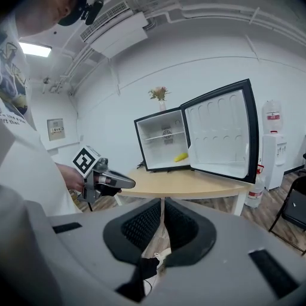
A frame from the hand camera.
Need depth of the corn at (180,157) from the camera. (in centimetres) No need to be exact. Say it as you would aloud.

seventy-six centimetres

Compute the depth of the spot at (111,202) in camera coordinates. (in centimetres) No need to be exact. Say it as you would aloud.

one hundred sixty-seven centimetres

Looking at this photo, what's the depth of the spot at (157,194) (centimetres)? No need to be exact. Say it as you would aloud.

fifty centimetres

Tell me if the spot at (92,131) is nearer to the camera than 400 centimetres.

yes

Estimate the real-world distance between the spot at (137,210) and the corn at (180,157). (in centimetres) No need to be exact. Say it as you would aloud.

seventy-three centimetres

Depth reading at the spot at (224,91) (centimetres)? No need to be exact. Say it as you would aloud.

twenty-seven centimetres

